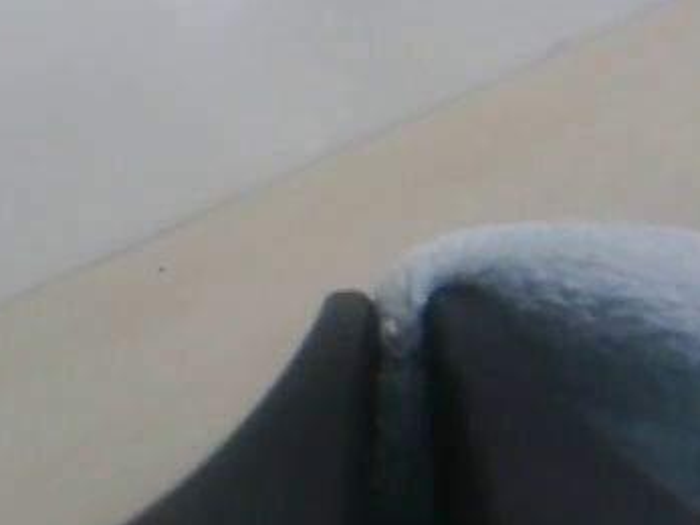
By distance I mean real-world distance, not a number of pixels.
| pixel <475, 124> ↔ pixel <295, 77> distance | 15.5 centimeters |
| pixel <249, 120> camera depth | 80.7 centimeters |
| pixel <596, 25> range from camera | 87.4 centimeters |
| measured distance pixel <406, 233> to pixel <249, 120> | 17.2 centimeters |
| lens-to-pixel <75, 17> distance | 70.2 centimeters |
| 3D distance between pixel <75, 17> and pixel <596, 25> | 45.4 centimeters |
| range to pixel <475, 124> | 81.9 centimeters |
